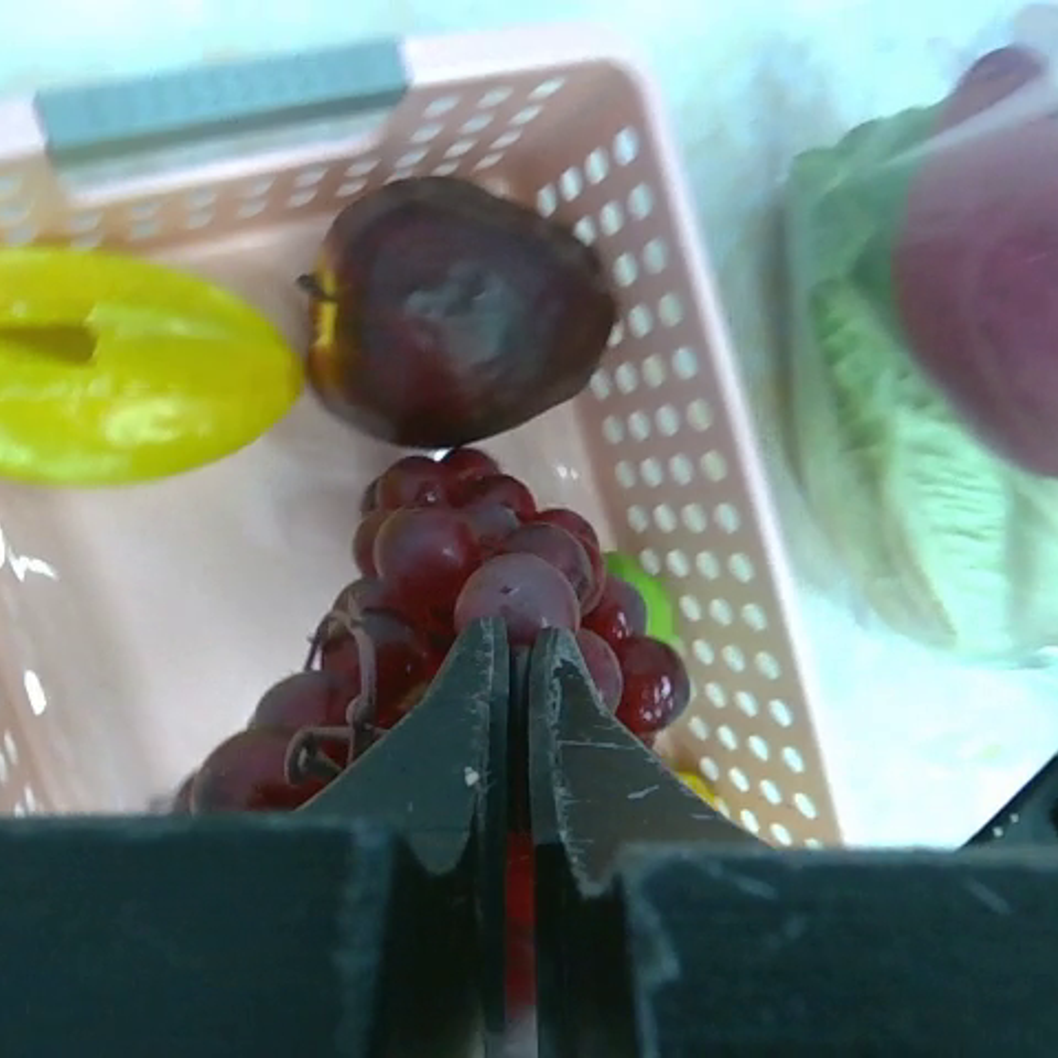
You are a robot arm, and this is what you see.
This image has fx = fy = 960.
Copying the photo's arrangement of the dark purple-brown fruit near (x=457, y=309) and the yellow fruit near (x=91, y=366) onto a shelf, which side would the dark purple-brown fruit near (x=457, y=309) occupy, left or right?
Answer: right
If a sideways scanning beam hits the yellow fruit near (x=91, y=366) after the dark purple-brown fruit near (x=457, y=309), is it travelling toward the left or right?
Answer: left
